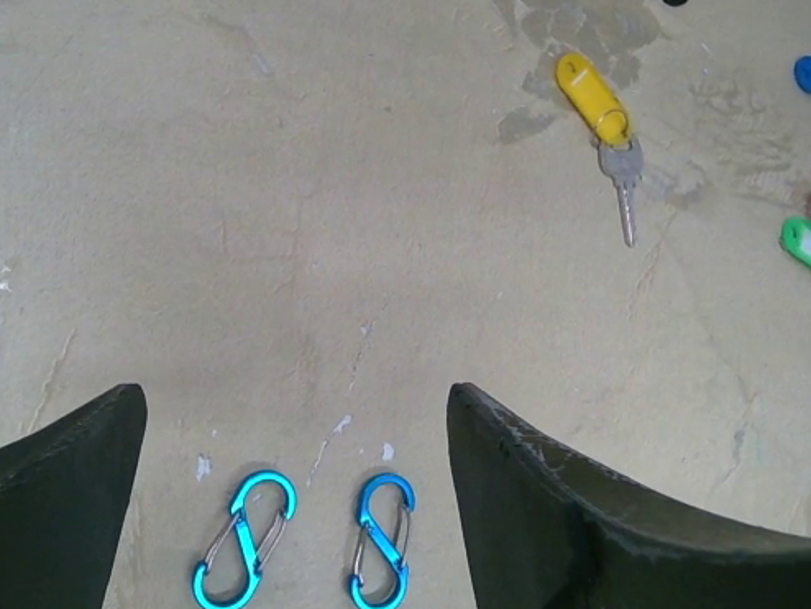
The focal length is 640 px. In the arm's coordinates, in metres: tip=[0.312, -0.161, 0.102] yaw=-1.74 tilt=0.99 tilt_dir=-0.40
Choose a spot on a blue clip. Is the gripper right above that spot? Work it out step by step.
Blue clip: at (253, 557)
Going straight down, the gripper lands at: (225, 389)
Gap right in the image ≈ 0.010 m
Gap up in the image ≈ -0.059 m
Image right, in the arm's axes = (cos(yaw), sin(yaw)) = (cos(-1.74), sin(-1.74)) = (-0.168, -0.986)
Image up, in the arm's axes = (-sin(yaw), cos(yaw)) = (0.986, -0.168)
Move = gap right * image right + gap up * image up = 0.010 * (-0.168, -0.986) + (-0.059) * (0.986, -0.168) = (-0.060, 0.000) m
Target = tip + move = (0.312, -0.161) + (-0.060, 0.000) = (0.252, -0.161) m
Length of the move = sqrt((-0.060)^2 + 0.000^2) = 0.060 m
Lined up (within 0.02 m)? 0.060 >= 0.02, so no
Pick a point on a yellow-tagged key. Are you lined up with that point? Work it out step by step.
Yellow-tagged key: at (578, 79)
Going straight down, the gripper lands at: (225, 389)
Gap right in the image ≈ 0.156 m
Gap up in the image ≈ 0.137 m
Image right, in the arm's axes = (cos(yaw), sin(yaw)) = (cos(-1.74), sin(-1.74)) = (-0.168, -0.986)
Image up, in the arm's axes = (-sin(yaw), cos(yaw)) = (0.986, -0.168)
Move = gap right * image right + gap up * image up = 0.156 * (-0.168, -0.986) + 0.137 * (0.986, -0.168) = (0.109, -0.177) m
Target = tip + move = (0.312, -0.161) + (0.109, -0.177) = (0.421, -0.338) m
Length of the move = sqrt(0.109^2 + (-0.177)^2) = 0.208 m
Lined up (within 0.02 m)? 0.208 >= 0.02, so no
